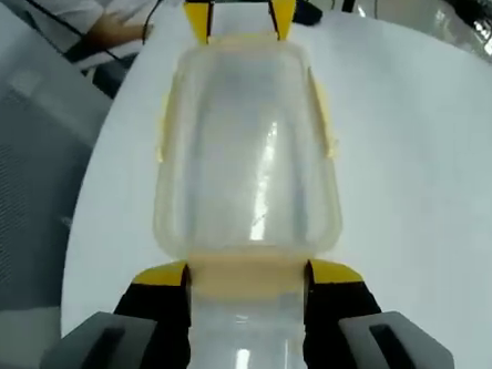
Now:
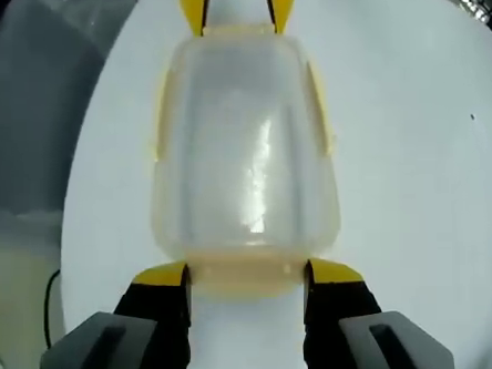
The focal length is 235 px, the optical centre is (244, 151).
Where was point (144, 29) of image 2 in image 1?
[115, 169]
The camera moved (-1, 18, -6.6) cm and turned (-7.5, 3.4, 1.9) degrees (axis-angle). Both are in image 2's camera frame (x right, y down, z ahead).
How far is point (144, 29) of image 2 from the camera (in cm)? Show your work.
In image 1: (115, 169)
Lens distortion: too large to triangulate
Depth: about 29.8 cm
